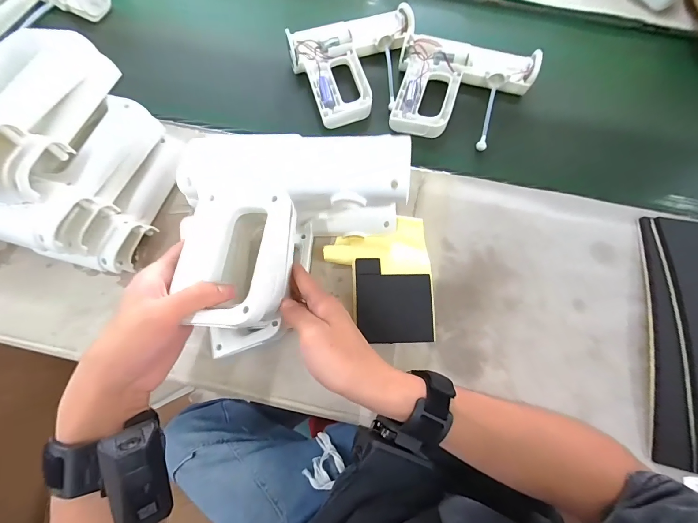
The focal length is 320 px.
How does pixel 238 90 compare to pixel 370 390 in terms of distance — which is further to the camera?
pixel 238 90

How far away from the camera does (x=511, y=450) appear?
0.276m

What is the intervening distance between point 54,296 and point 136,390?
0.265 metres

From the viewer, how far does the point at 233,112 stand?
54.9 cm

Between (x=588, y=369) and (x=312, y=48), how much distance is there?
0.606 metres

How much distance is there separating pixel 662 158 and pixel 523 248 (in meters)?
0.553

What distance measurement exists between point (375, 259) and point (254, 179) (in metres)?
0.171

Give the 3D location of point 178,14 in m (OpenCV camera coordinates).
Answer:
(-0.322, -0.469, 0.614)

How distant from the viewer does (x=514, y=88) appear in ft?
1.693

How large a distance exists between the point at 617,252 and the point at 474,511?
0.363 meters

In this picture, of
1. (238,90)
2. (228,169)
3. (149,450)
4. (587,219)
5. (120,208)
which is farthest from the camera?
(238,90)

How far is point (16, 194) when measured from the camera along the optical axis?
0.969ft

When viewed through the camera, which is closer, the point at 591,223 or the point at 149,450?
the point at 149,450

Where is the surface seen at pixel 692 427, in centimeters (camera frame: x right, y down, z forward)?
(36.9, 17.8, 34.8)

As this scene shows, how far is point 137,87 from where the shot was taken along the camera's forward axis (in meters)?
0.536

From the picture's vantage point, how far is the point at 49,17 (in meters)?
0.559

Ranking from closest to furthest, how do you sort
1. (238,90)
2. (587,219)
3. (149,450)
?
(149,450)
(587,219)
(238,90)

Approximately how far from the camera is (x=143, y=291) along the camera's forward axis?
0.253 meters

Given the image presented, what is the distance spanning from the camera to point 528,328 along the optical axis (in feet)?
1.317

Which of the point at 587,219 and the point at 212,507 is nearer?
the point at 587,219

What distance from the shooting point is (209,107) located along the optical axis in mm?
552

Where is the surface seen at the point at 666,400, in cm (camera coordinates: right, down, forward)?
(35.5, 15.5, 36.2)

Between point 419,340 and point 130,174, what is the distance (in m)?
0.392
